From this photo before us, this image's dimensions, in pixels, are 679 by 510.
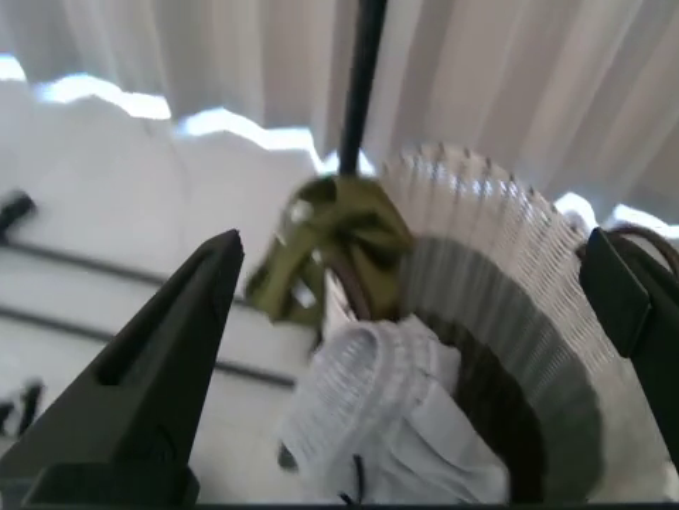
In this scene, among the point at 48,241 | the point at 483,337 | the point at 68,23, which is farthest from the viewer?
the point at 68,23

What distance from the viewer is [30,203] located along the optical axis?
3.391 ft

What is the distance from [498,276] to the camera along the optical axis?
652mm

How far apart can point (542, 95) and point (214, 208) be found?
825mm

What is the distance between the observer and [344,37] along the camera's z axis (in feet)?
3.409

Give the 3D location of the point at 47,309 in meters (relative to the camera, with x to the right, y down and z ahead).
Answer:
(-0.537, 0.101, 0.881)

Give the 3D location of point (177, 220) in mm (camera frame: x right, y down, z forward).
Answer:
(-360, -78, 1052)

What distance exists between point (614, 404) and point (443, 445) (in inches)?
10.51

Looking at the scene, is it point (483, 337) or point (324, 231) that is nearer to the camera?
point (324, 231)

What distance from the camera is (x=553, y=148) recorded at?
3.656 feet

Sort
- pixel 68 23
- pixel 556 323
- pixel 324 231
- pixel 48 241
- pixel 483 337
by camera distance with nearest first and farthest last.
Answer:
1. pixel 324 231
2. pixel 556 323
3. pixel 483 337
4. pixel 48 241
5. pixel 68 23

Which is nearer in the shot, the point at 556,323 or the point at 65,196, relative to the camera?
the point at 556,323

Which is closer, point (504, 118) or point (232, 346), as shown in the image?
point (232, 346)

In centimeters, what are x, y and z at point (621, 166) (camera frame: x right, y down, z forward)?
(71.8, -22.6, 109.3)

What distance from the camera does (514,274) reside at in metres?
0.623

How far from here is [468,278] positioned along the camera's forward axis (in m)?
0.699

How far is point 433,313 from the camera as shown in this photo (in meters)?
0.772

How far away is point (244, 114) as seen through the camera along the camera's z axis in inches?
51.61

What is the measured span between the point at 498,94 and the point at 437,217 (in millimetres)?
567

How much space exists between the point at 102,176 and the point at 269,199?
393 mm

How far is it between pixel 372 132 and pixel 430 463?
1016 millimetres

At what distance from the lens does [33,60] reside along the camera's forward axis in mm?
1296

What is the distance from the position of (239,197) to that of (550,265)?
77.7 centimetres
